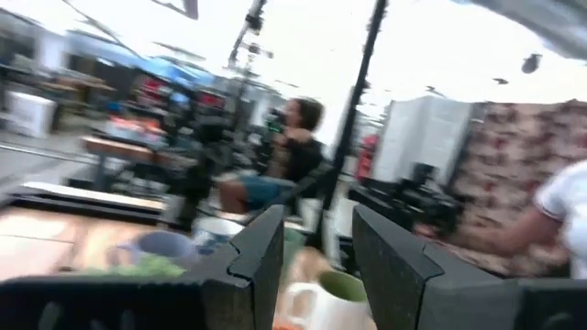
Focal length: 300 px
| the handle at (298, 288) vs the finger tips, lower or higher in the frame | Lower. |
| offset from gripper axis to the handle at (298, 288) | Left by 0.3 in and down by 10.8 in. |
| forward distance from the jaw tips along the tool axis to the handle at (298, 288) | 10.6 in. |
